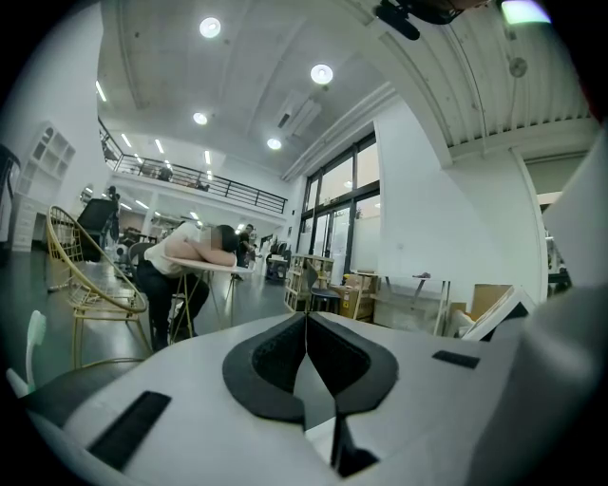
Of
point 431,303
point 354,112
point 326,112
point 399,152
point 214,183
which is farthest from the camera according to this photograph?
point 214,183

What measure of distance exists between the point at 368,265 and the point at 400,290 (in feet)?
3.24

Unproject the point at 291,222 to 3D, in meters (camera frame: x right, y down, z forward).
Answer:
(-0.543, -0.750, 5.422)

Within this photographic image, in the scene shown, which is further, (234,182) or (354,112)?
(234,182)

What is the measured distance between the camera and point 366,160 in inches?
127.74

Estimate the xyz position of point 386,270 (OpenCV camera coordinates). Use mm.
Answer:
(1291, 448, 2094)

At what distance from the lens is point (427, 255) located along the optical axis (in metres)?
1.60

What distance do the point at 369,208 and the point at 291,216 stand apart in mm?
3206

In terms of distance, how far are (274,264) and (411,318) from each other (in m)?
3.80

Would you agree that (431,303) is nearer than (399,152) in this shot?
Yes

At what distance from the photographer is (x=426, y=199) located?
1698 millimetres

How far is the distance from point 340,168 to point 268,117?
2.97 meters

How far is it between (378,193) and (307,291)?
250.5cm

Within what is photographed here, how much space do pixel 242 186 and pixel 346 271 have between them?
491.3 cm

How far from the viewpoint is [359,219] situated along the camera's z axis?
3197 millimetres

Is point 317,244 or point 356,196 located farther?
point 317,244

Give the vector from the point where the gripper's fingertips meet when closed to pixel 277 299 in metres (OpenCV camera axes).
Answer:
(-0.525, 1.030, 2.453)

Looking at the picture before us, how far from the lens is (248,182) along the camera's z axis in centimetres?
535.2

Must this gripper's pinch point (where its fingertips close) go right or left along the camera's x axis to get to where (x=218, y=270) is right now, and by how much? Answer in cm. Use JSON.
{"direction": "left", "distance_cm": 37.6}

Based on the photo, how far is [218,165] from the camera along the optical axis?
4.78 m

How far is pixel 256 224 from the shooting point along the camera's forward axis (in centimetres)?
588.6

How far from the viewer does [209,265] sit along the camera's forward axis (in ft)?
1.94

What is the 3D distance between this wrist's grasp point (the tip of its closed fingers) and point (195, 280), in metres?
1.05

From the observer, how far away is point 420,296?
1514 mm

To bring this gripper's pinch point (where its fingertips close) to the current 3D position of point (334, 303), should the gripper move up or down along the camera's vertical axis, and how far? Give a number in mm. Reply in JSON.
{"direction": "down", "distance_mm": 804}

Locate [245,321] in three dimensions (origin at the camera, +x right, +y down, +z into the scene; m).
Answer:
(-0.668, 0.888, 1.416)

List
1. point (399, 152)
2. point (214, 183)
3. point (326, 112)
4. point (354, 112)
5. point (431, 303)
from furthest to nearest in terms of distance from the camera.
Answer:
1. point (214, 183)
2. point (326, 112)
3. point (354, 112)
4. point (399, 152)
5. point (431, 303)
